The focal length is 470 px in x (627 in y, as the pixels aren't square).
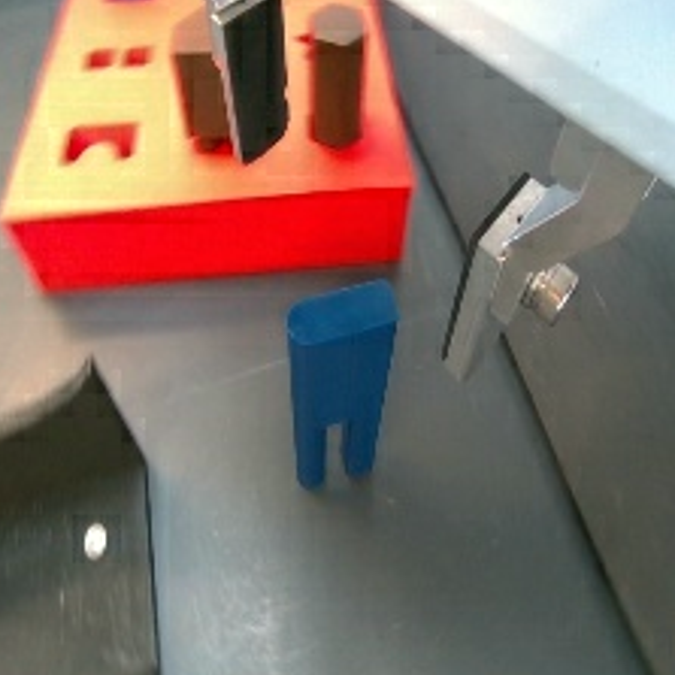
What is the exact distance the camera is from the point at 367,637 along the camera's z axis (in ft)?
0.71

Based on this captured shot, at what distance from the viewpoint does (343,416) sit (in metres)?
0.20

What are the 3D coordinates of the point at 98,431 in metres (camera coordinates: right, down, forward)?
(-0.105, 0.031, 0.206)

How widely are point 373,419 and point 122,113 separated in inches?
8.44

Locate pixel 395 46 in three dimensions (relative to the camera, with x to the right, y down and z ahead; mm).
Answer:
(47, -180, 384)

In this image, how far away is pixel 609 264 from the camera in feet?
0.79

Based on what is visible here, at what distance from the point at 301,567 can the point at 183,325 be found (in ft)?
0.42

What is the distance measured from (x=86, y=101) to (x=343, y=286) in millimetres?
185

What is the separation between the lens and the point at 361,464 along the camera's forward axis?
23.9 centimetres

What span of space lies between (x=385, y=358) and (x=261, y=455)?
100 mm

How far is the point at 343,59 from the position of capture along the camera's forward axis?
9.64 inches

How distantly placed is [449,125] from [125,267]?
22.8 cm

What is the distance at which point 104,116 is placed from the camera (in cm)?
28.5

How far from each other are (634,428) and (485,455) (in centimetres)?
7.0

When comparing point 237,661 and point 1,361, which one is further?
point 1,361

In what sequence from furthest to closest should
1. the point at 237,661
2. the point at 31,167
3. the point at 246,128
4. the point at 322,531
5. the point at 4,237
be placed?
the point at 4,237
the point at 31,167
the point at 322,531
the point at 237,661
the point at 246,128

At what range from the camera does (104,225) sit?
26.0 cm

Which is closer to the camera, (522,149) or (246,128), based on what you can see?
(246,128)

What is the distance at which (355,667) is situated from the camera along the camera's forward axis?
8.27 inches

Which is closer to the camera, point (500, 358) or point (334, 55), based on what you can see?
point (334, 55)

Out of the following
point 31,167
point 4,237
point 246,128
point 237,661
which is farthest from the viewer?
point 4,237

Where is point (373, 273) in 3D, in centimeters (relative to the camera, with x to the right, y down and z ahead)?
(2.3, -3.1, 30.5)

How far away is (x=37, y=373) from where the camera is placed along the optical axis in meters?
0.27
